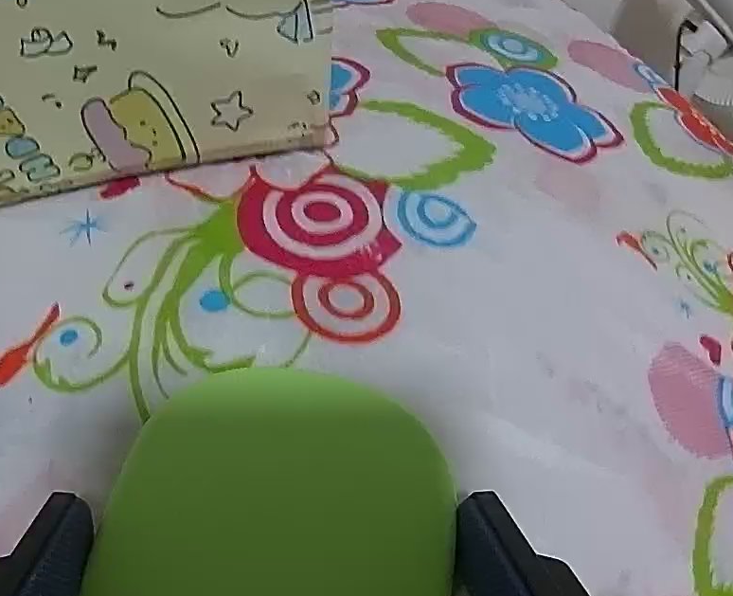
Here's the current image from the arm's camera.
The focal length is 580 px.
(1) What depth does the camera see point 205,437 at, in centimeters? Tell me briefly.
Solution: In this image, the depth of point 205,437 is roughly 12.0cm.
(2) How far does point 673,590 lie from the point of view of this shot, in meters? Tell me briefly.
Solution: Relative to the camera, point 673,590 sits at a depth of 0.114m.
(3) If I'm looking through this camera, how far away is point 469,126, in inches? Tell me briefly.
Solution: Relative to the camera, point 469,126 sits at a depth of 9.0in.
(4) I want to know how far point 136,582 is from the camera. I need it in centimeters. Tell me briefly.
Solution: Looking through the camera, point 136,582 is about 9.7cm away.
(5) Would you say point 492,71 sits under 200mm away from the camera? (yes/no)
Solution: No
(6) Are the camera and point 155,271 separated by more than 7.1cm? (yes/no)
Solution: Yes
